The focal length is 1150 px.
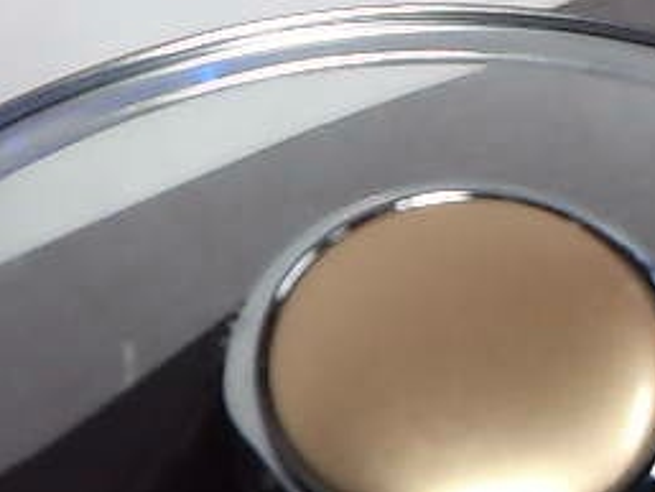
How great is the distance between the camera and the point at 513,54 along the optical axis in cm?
18.7

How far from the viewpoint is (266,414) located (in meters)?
0.093

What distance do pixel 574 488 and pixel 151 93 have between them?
4.60 inches

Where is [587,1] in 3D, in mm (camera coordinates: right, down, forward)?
(232, -218, 1005)

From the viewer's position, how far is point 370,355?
96mm

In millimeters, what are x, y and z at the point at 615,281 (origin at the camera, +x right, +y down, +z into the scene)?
(25, 3, 100)

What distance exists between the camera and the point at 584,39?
182mm

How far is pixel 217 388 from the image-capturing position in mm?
108

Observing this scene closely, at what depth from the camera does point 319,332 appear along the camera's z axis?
0.324 feet

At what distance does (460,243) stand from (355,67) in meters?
0.091

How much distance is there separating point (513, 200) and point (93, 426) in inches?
1.66

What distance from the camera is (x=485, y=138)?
0.650 feet

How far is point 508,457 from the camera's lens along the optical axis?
88mm
